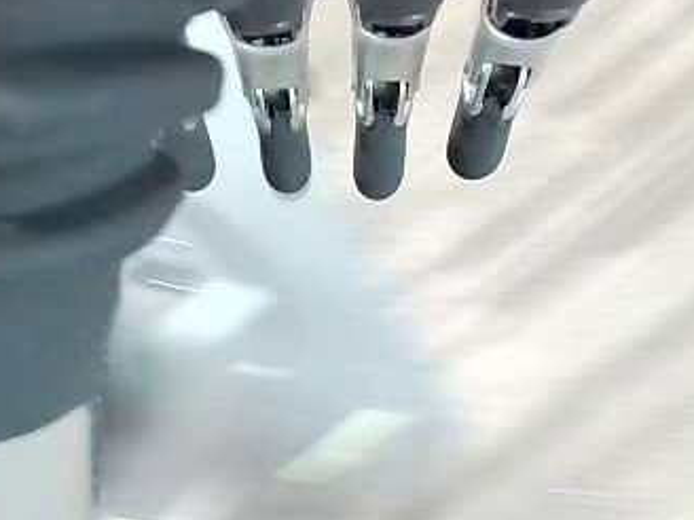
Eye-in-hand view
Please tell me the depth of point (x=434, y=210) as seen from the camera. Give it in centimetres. Point (x=434, y=210) sits about 78.4 centimetres away.
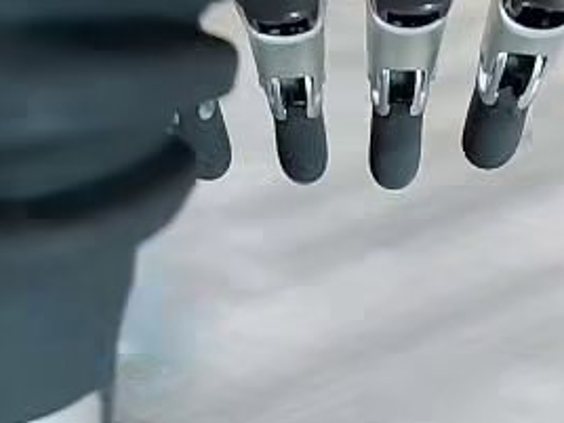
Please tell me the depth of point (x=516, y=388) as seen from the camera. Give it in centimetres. Point (x=516, y=388) sits about 62.2 centimetres away.
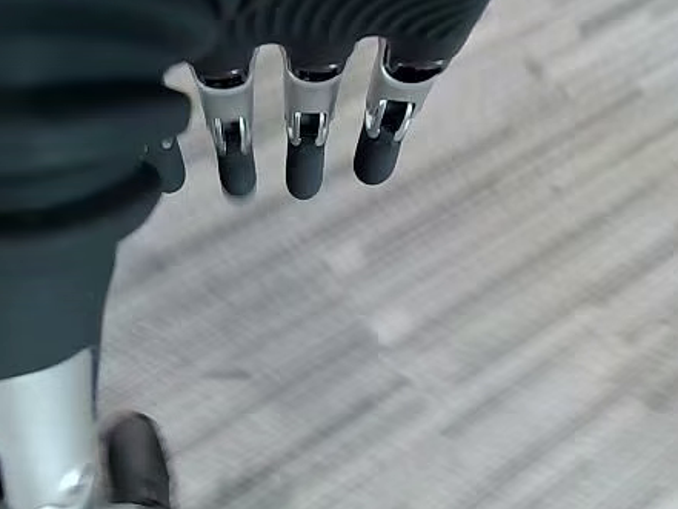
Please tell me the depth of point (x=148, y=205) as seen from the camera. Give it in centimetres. Point (x=148, y=205) sits about 7.0 centimetres away.
